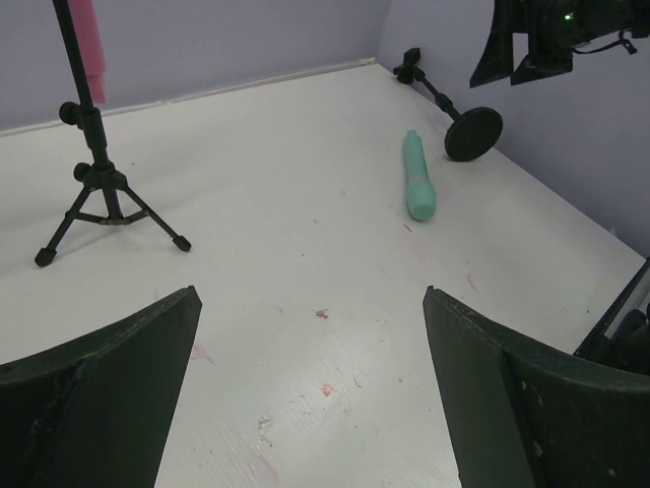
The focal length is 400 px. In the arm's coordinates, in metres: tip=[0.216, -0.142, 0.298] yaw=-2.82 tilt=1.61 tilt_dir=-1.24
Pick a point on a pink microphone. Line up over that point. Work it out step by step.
Pink microphone: pixel (86, 29)
Going straight down, the gripper lands at: (257, 477)
Error right in the picture ≈ -0.215 m
Error up in the picture ≈ 0.318 m
Picture right, in the arm's axes = (cos(yaw), sin(yaw)) = (cos(-2.82), sin(-2.82)) = (-0.949, -0.316)
Picture up, in the arm's axes = (-sin(yaw), cos(yaw)) = (0.316, -0.949)
Move = error right × picture right + error up × picture up = -0.215 × (-0.949, -0.316) + 0.318 × (0.316, -0.949) = (0.305, -0.234) m
Goal = tip + move = (0.216, -0.142) + (0.305, -0.234) = (0.521, -0.376) m
Length of the move = √(0.305² + (-0.234)²) = 0.384 m
Lined up before moving (within 0.02 m)? 0.384 ≥ 0.02, so no
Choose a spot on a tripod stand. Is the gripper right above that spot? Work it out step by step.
Tripod stand: pixel (100, 175)
Going straight down, the gripper lands at: (257, 477)
Error right in the picture ≈ -0.204 m
Error up in the picture ≈ 0.254 m
Picture right, in the arm's axes = (cos(yaw), sin(yaw)) = (cos(-2.82), sin(-2.82)) = (-0.949, -0.316)
Picture up, in the arm's axes = (-sin(yaw), cos(yaw)) = (0.316, -0.949)
Move = error right × picture right + error up × picture up = -0.204 × (-0.949, -0.316) + 0.254 × (0.316, -0.949) = (0.274, -0.177) m
Goal = tip + move = (0.216, -0.142) + (0.274, -0.177) = (0.490, -0.319) m
Length of the move = √(0.274² + (-0.177)²) = 0.326 m
Lined up (within 0.02 m)? 0.326 ≥ 0.02, so no
